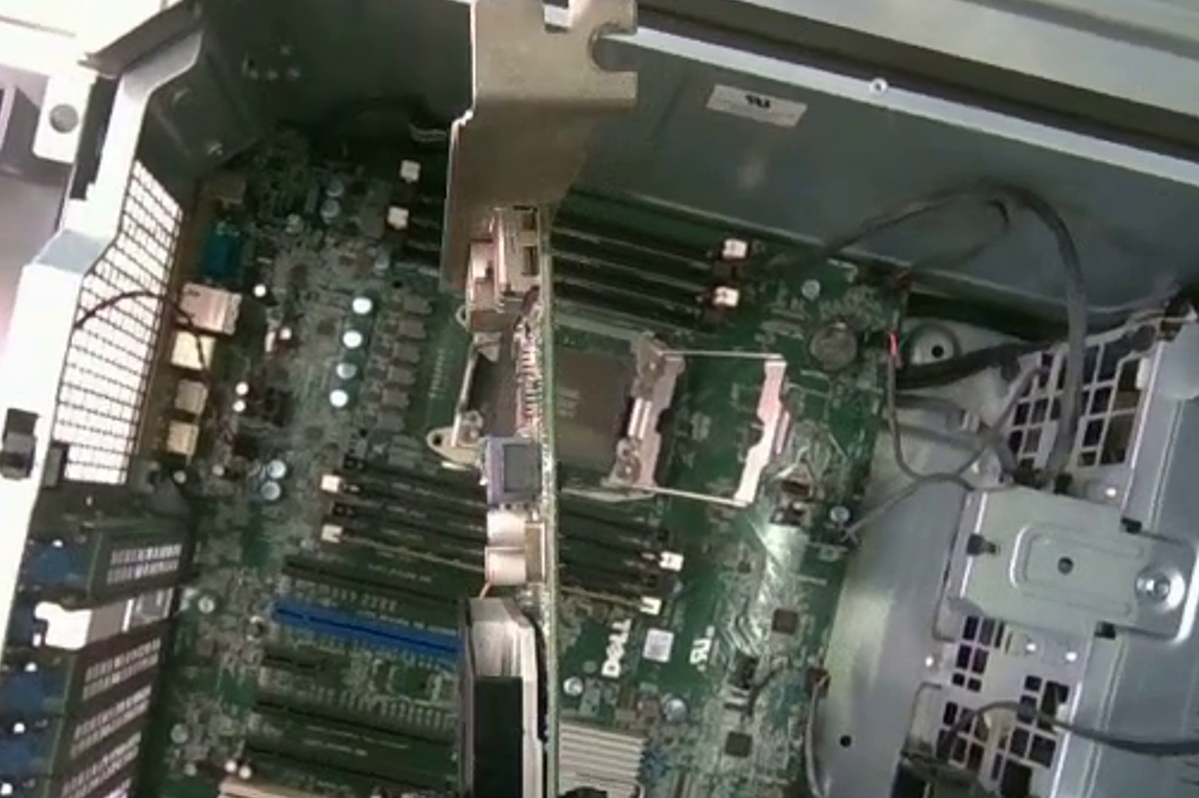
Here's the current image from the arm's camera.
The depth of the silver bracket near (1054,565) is 33.9 cm.
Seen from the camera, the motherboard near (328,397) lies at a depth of 41.0 cm.
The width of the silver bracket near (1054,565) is 4.8 cm.
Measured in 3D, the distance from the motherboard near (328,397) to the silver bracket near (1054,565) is 29.3 cm.
